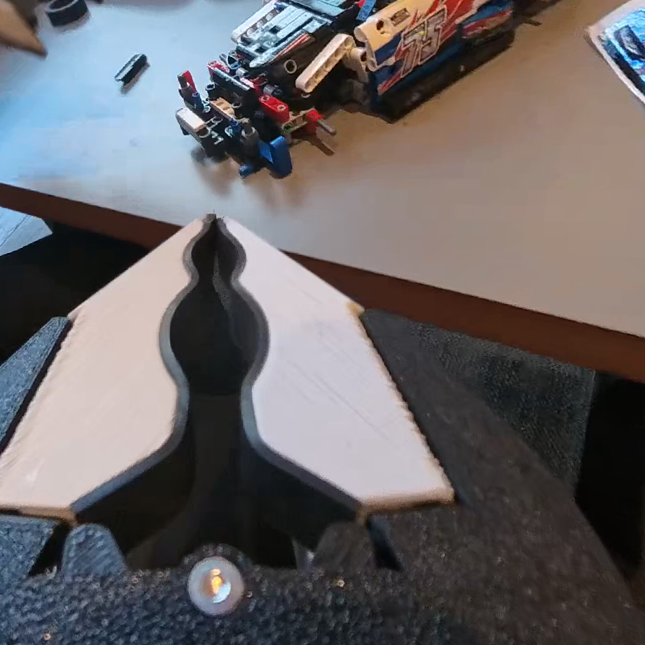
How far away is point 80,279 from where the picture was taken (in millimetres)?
413

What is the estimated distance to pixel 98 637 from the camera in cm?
4.8

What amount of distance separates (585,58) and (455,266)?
0.168 m

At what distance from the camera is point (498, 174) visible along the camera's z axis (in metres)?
0.262

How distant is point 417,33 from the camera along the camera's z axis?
27.6cm

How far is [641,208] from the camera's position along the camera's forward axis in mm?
242

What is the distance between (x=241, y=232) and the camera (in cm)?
12.2

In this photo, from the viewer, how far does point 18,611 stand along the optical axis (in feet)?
0.155

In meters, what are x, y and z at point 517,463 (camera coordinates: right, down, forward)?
(0.025, 0.018, 0.079)

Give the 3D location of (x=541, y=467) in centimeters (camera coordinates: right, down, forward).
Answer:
(2.8, 1.9, 7.9)

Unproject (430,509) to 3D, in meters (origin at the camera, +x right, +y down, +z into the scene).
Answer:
(0.012, 0.023, 0.071)

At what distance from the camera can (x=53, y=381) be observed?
0.245 ft

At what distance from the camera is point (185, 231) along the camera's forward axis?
119 mm
